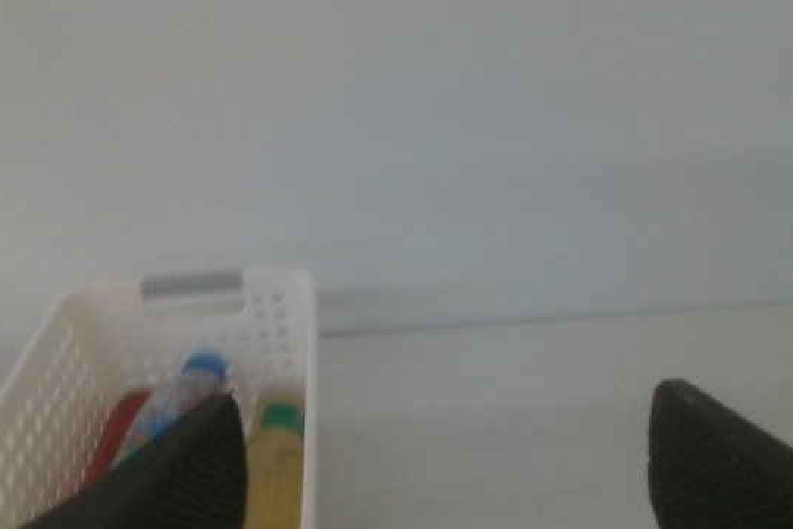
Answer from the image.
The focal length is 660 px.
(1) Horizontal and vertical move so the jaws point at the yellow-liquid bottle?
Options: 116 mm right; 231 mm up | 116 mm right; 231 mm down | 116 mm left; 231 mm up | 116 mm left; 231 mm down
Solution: 116 mm left; 231 mm down
